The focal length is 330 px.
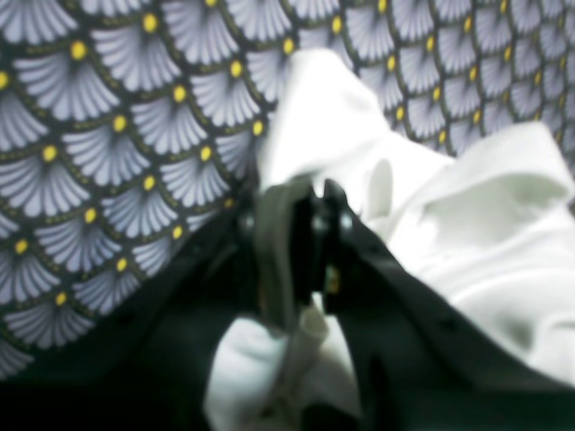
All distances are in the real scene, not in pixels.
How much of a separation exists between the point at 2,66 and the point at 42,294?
89 millimetres

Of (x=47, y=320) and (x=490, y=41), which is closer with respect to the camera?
(x=47, y=320)

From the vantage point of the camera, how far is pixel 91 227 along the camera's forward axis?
0.135 metres

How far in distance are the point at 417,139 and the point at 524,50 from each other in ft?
0.307

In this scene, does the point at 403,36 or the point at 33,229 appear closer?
the point at 33,229

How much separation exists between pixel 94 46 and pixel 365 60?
0.389ft

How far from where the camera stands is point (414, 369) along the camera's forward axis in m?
0.060

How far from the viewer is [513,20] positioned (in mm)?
193

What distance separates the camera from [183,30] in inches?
5.08

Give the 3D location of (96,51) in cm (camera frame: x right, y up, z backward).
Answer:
(-7.1, 6.1, -12.1)

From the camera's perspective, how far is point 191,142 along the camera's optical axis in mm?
142

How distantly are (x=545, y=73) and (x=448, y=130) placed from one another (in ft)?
0.287

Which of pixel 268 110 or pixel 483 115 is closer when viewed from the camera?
pixel 268 110

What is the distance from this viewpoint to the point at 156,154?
13.8 centimetres

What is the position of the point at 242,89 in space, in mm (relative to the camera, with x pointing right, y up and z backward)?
(-20, 55, -144)

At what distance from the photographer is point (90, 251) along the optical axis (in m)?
0.137

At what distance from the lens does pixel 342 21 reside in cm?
15.3

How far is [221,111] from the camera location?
0.469 ft

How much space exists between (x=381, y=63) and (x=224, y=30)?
3.15 inches

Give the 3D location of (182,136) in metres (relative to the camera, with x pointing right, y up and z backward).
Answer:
(-0.045, 0.034, -0.140)
